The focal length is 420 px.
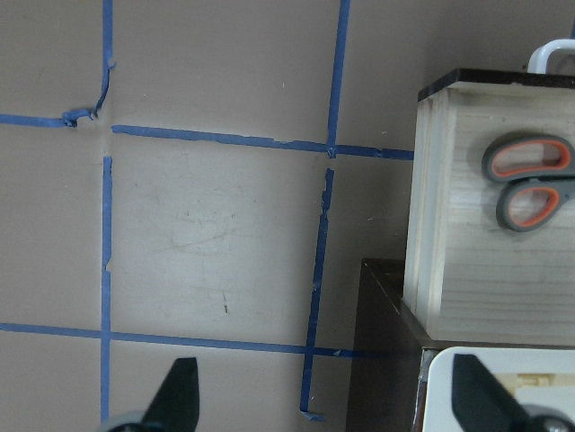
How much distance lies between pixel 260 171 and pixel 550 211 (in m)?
0.27

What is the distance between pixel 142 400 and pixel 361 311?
0.942 feet

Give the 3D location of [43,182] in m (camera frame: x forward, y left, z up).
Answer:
(0.453, 0.271, 0.036)

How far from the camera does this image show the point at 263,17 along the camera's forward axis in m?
0.42

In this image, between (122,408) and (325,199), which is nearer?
(325,199)

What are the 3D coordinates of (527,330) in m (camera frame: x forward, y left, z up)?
(0.357, -0.203, -0.099)

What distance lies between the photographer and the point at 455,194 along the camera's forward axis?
34.4cm

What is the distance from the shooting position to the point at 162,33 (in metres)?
0.43

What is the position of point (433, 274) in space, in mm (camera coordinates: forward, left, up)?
(329, -112, -47)

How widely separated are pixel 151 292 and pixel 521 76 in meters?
0.42

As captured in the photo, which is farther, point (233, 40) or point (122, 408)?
point (122, 408)

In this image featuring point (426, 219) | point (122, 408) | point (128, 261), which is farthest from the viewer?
point (122, 408)

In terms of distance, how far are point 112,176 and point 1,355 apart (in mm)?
260

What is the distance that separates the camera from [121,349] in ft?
1.61

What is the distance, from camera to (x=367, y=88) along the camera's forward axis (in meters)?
0.44

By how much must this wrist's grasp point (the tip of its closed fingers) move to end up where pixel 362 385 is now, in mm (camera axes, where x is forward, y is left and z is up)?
(282, -64, -123)

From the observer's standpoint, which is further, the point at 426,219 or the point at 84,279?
the point at 84,279

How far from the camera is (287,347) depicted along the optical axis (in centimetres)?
49.3

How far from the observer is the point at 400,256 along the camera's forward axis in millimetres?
475

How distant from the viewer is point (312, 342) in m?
0.49

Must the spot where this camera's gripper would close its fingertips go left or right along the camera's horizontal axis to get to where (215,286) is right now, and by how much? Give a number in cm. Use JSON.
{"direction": "left", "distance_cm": 10.0}

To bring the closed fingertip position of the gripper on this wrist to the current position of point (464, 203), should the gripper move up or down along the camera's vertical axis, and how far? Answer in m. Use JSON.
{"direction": "up", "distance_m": 0.068}

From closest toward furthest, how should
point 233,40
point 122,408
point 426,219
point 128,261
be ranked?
1. point 426,219
2. point 233,40
3. point 128,261
4. point 122,408

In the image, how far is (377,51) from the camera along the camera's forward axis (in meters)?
0.43

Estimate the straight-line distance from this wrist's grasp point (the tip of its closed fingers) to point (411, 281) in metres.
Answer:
0.22

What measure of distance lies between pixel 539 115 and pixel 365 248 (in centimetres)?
21.5

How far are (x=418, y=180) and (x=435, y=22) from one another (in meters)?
0.18
